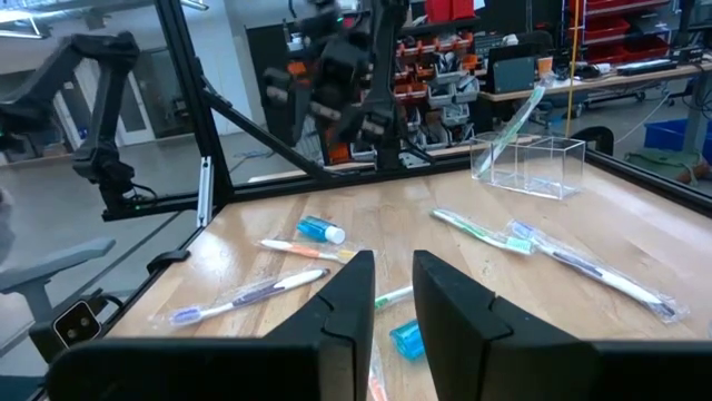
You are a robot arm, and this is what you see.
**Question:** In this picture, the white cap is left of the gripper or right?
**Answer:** left

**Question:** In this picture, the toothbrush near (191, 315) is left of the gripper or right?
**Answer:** left

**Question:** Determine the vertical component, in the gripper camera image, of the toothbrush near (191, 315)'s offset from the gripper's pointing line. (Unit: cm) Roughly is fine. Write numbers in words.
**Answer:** twenty centimetres down

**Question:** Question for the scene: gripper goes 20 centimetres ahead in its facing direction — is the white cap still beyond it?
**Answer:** yes

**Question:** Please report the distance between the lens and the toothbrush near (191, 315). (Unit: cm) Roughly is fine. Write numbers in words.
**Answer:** forty centimetres

